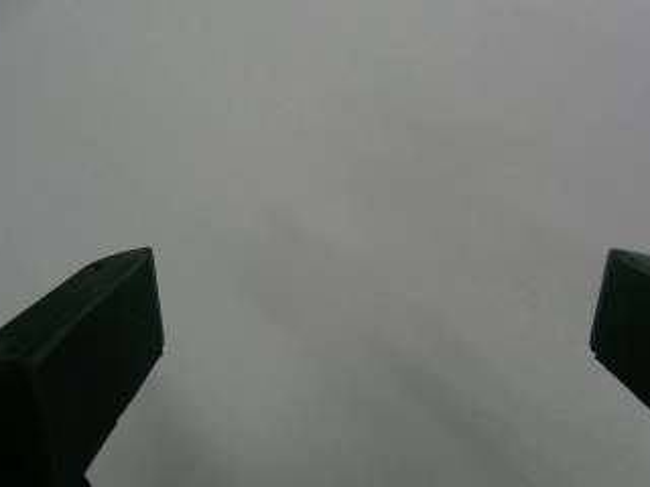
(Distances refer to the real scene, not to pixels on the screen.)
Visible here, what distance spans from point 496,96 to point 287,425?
0.579 ft

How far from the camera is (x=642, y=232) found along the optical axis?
6.79 inches

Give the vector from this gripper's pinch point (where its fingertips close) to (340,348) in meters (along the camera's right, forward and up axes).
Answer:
(-0.005, 0.057, -0.032)

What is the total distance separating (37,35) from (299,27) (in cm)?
17.0

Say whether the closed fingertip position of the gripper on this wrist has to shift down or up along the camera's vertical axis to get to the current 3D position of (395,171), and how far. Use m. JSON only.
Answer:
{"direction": "up", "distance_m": 0.041}

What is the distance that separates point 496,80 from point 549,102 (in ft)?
0.090

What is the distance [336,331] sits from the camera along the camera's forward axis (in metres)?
0.172

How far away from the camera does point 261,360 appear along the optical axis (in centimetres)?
17.1

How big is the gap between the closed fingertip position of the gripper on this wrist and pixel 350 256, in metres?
0.073

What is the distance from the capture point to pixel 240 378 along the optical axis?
16.9 cm

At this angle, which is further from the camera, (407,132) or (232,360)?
(407,132)

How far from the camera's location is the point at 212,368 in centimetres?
17.2

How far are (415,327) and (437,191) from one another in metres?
0.062

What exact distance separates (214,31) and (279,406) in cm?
21.7

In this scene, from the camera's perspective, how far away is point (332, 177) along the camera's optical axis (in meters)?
0.205

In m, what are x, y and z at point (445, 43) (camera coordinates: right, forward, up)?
(0.064, 0.233, 0.106)

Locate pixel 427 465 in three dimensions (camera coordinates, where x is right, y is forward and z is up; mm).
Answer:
(35, 147, -75)

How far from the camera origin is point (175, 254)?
0.197 m

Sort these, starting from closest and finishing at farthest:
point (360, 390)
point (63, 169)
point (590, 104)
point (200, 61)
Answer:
point (360, 390) < point (590, 104) < point (63, 169) < point (200, 61)

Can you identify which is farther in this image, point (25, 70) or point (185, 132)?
point (25, 70)

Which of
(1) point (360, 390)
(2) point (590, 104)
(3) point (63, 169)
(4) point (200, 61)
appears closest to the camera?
(1) point (360, 390)

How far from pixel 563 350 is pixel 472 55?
6.02 inches

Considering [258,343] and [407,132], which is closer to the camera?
[258,343]

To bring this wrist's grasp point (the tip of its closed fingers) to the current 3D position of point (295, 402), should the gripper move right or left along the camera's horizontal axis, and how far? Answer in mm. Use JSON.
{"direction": "left", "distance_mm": 21}

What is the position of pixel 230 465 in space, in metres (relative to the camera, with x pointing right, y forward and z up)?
(-0.033, 0.155, -0.079)

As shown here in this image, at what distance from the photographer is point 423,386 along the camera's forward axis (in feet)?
0.519

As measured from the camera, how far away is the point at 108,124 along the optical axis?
0.784 feet
